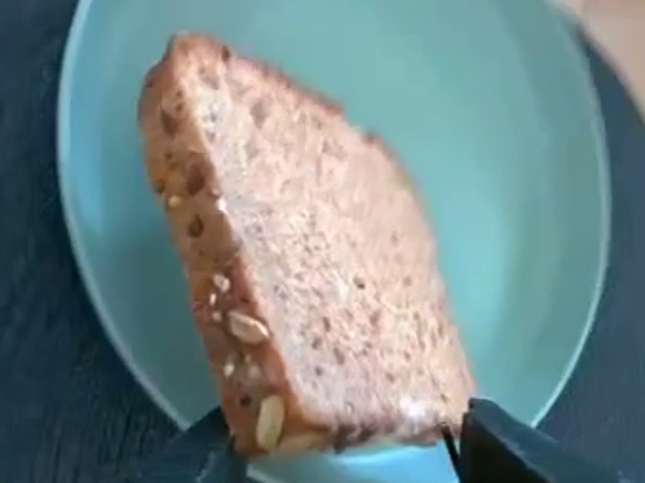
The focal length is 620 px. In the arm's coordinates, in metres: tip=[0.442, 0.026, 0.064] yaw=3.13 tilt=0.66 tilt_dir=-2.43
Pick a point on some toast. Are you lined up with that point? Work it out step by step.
Toast: at (304, 291)
Where the gripper would land if lowered straight down: (346, 423)
Error right in the image ~ -0.005 m
Error up in the image ~ 0.024 m
Image right, in the arm's axes = (cos(yaw), sin(yaw)) = (cos(3.13), sin(3.13)) = (-1.000, 0.012)
Image up, in the arm's axes = (-sin(yaw), cos(yaw)) = (-0.012, -1.000)
Move = error right * image right + error up * image up = -0.005 * (-1.000, 0.012) + 0.024 * (-0.012, -1.000) = (0.005, -0.024) m
Target = tip + move = (0.442, 0.026) + (0.005, -0.024) = (0.447, 0.002) m
Distance to move = sqrt(0.005**2 + (-0.024)**2) = 0.025 m
Lined up (within 0.02 m)? 0.025 >= 0.02, so no
